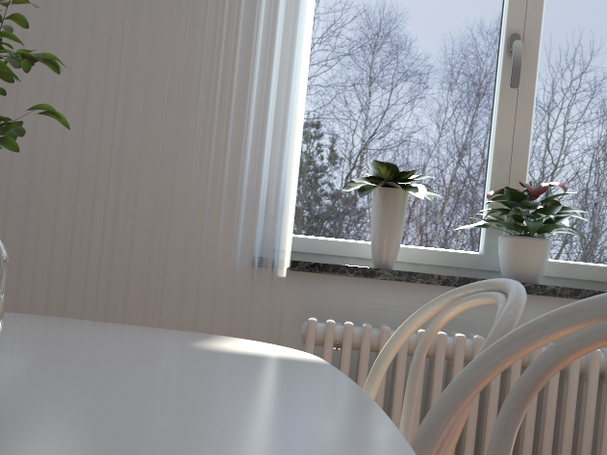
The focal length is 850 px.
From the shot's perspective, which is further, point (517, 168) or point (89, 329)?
point (517, 168)

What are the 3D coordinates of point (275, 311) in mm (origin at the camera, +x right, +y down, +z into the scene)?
(-80, 240, 2436)

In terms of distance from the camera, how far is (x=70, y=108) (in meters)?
2.49

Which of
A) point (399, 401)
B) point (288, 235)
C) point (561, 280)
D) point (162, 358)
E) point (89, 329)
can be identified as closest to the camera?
point (162, 358)

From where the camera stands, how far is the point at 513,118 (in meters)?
2.75

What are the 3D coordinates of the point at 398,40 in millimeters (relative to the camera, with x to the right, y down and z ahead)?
(304, -600, 2812)

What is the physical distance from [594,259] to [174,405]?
226 centimetres

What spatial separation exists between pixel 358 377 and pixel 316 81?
103cm

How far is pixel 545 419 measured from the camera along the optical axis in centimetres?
226

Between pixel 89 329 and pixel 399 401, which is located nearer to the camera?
pixel 89 329

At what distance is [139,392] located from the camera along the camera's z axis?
79cm

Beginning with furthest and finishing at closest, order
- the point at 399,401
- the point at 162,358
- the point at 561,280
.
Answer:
the point at 561,280 → the point at 399,401 → the point at 162,358

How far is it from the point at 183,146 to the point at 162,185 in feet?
0.42

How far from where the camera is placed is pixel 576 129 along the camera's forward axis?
2777mm

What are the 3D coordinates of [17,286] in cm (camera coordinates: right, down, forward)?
(-85, 17, 247)

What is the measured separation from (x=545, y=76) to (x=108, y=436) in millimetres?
2461

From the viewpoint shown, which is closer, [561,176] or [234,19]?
[234,19]

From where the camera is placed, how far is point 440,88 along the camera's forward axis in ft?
9.18

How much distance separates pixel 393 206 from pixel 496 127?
0.48 m

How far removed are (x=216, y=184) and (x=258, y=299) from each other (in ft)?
1.16

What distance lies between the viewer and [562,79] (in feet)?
9.14

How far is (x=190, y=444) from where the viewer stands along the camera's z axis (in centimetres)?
59

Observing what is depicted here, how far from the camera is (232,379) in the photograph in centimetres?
95
